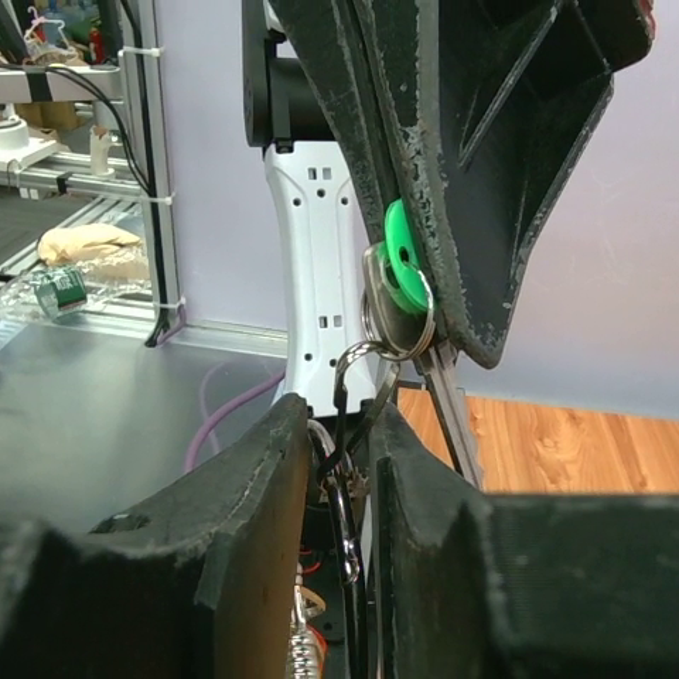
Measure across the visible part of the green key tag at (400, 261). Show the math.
Actual span ≈ 1.9 cm
Endpoints: (387, 208), (414, 312)
Apparent span = √((414 − 387)² + (312 − 208)²) = 107 px
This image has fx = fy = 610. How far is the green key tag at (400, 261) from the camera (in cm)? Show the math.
Distance from the camera = focal length × actual span ÷ apparent span = 610 × 1.9 ÷ 107 = 10.8 cm
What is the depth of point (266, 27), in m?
0.41
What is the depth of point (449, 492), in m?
0.09
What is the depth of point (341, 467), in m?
0.43
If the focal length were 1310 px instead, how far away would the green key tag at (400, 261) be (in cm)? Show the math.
Distance from the camera = focal length × actual span ÷ apparent span = 1310 × 1.9 ÷ 107 = 23.3 cm
